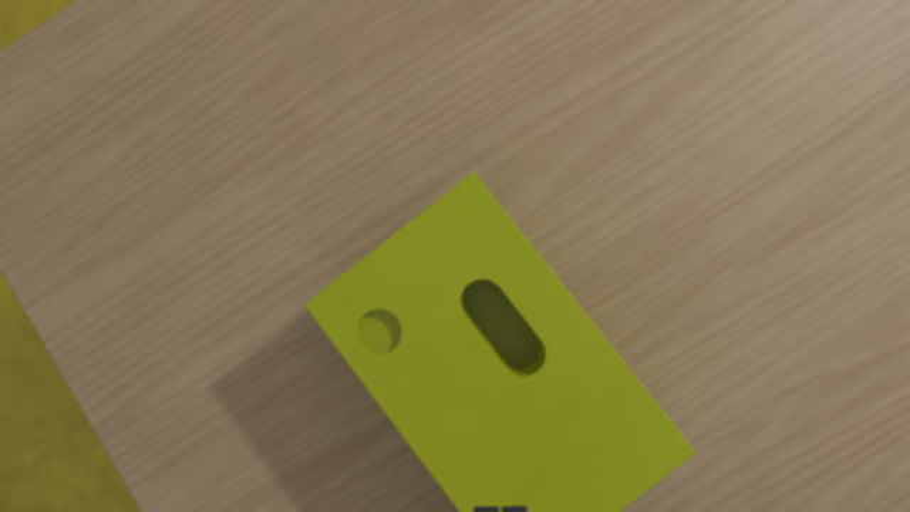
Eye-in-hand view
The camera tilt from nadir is 4°.
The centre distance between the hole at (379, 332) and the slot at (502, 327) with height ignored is 0.06 metres.
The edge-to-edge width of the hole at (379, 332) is 0.02 metres.
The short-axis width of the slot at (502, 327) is 0.02 metres.
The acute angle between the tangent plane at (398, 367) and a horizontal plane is 0°.
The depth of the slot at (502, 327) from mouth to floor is 0.03 metres.
